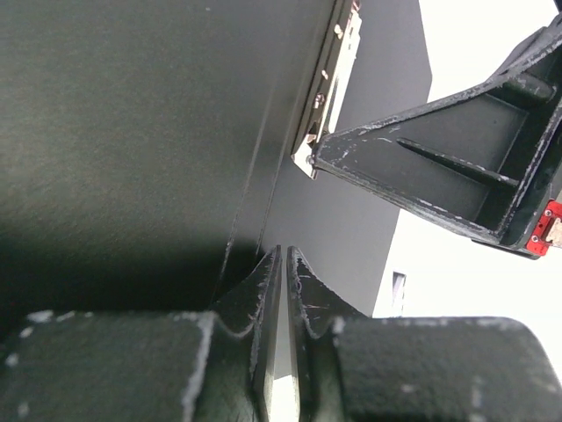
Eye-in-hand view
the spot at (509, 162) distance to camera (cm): 14
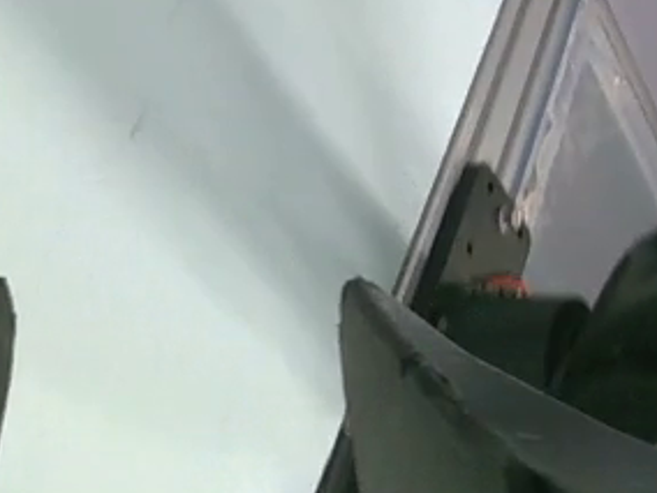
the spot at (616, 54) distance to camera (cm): 66
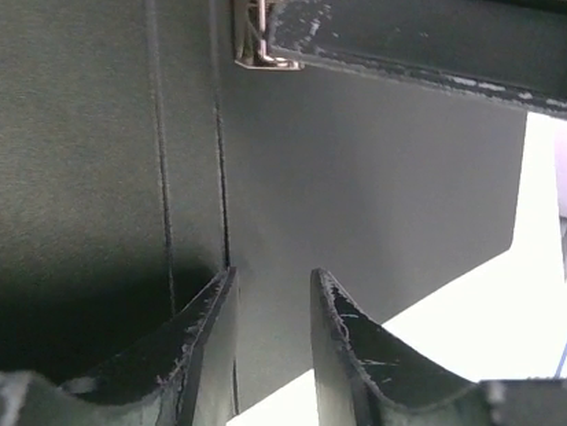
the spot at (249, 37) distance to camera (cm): 15
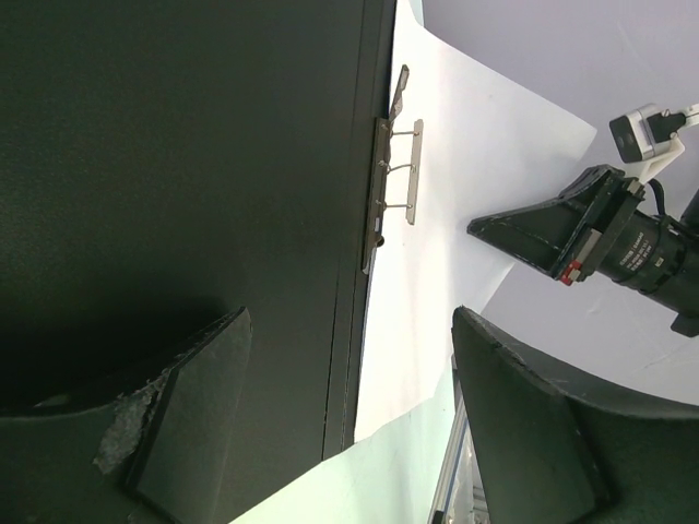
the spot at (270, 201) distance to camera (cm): 16
